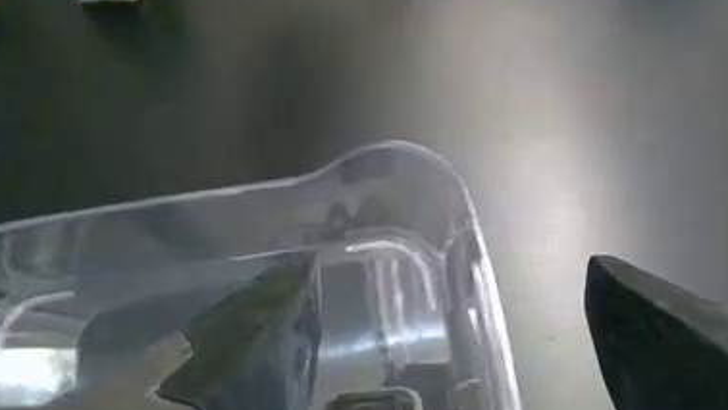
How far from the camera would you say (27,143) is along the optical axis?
0.38 meters

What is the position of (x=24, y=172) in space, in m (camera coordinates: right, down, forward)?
(-0.198, -0.020, 0.375)

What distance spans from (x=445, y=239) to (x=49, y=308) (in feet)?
0.71

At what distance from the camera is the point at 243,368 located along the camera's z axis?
7.2cm

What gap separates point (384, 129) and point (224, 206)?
10.0cm

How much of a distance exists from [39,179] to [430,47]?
24.3 cm

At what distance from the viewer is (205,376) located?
66 mm

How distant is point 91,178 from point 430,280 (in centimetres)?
20.4

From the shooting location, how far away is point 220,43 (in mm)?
391

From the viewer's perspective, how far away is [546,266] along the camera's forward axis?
0.33 metres

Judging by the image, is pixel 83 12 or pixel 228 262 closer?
pixel 228 262

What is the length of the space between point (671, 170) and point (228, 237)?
248 mm

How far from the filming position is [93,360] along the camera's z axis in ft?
1.10

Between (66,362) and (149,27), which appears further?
(149,27)

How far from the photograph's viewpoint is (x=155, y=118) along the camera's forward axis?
0.38 meters

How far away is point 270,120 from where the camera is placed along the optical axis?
370 millimetres

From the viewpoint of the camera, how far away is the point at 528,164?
1.137 ft

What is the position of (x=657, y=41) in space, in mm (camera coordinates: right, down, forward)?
(178, -99, 363)

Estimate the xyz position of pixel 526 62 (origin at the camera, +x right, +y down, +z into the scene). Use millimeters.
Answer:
(98, -85, 366)

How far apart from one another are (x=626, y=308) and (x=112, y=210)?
31.4cm
